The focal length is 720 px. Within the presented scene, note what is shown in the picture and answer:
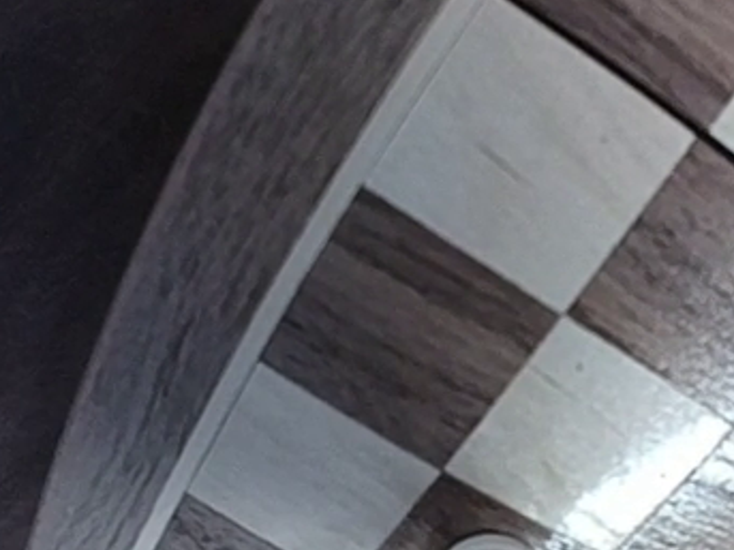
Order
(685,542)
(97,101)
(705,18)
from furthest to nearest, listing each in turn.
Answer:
(97,101) → (685,542) → (705,18)

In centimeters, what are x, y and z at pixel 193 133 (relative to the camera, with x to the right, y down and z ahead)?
(-2.3, -1.8, 9.2)

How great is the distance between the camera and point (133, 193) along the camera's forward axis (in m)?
0.125

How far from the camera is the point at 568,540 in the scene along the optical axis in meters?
0.102

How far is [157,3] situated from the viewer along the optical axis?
0.113 m

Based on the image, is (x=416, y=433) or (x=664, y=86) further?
(x=416, y=433)

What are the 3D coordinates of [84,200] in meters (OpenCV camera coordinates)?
(-0.053, -0.013, 0.127)

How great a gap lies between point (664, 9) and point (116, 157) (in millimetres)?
93

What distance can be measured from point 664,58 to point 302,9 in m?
0.044

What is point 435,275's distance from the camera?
92mm

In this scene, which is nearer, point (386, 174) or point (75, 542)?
point (386, 174)

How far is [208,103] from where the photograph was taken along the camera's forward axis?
3.57 inches

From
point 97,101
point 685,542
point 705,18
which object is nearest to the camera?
point 705,18

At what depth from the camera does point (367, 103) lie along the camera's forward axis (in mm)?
87

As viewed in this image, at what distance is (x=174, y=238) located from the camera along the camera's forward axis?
9.8cm

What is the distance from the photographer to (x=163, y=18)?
0.114 m

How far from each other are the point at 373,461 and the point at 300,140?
4.7 cm

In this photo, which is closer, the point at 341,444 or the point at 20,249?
the point at 341,444

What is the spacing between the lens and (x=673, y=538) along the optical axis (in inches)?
3.88

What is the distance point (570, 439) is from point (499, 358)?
16mm

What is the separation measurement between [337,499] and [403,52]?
0.066 meters

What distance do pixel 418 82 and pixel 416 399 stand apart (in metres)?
0.043

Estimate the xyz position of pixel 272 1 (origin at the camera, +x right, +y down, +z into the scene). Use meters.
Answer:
(-0.012, -0.034, 0.085)
